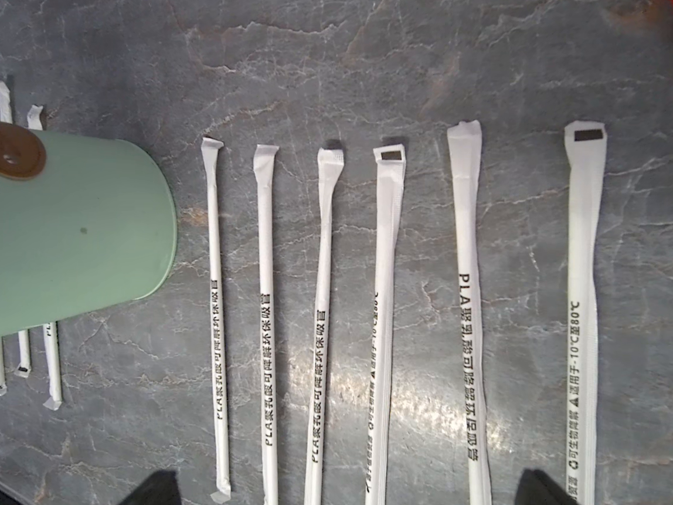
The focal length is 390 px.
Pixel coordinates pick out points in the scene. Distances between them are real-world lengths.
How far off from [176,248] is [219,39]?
123mm

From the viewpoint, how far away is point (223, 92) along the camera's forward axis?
23.8 centimetres

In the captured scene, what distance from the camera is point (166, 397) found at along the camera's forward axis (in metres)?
0.288

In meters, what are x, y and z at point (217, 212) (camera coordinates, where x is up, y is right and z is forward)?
(0.022, -0.073, 0.245)

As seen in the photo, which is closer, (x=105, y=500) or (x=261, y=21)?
(x=261, y=21)

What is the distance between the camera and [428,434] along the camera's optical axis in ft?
0.680

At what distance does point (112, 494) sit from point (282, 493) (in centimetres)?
17.9

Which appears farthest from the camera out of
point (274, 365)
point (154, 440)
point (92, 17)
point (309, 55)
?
point (154, 440)

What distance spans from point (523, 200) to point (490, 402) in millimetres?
93

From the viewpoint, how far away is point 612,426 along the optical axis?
17.1 centimetres

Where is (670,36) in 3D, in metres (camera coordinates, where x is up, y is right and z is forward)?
(0.076, 0.127, 0.151)

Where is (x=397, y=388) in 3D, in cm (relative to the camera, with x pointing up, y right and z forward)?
(-7.0, 3.4, 21.2)

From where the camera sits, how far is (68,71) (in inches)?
11.40

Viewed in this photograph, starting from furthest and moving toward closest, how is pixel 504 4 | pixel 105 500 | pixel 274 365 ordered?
pixel 105 500
pixel 274 365
pixel 504 4

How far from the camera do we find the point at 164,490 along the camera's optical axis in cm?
8.9

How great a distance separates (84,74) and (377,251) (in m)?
0.241

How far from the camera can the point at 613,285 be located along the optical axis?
6.55 inches

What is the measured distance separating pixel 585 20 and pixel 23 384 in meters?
0.484

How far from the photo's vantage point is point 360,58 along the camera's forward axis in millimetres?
201

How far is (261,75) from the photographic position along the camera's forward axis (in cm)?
22.6

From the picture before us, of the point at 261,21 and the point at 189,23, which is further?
the point at 189,23

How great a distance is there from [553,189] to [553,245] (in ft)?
0.075

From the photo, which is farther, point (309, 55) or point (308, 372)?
point (308, 372)
